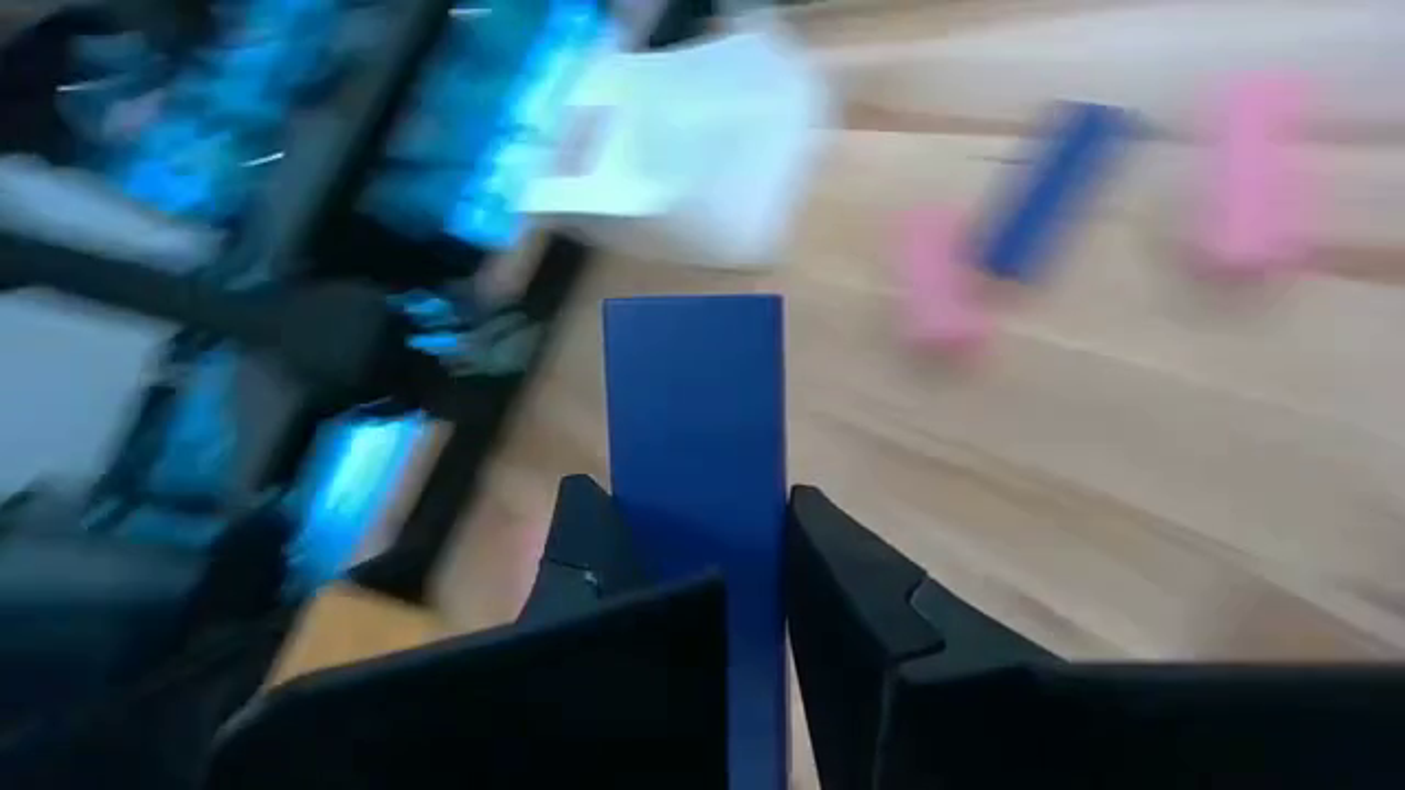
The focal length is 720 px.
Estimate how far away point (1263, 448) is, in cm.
22.0
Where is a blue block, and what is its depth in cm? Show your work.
Position in the image: (1089, 130)
Edges: (996, 274), (1104, 106)
Span in pixels = √((1104 − 996)² + (274 − 106)²) = 200 px
Real span ≈ 7.7 cm
Distance = focal length × real span / span in pixels = 720 × 7.7 / 200 = 27.7 cm
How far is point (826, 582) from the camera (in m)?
0.086
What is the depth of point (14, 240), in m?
0.431
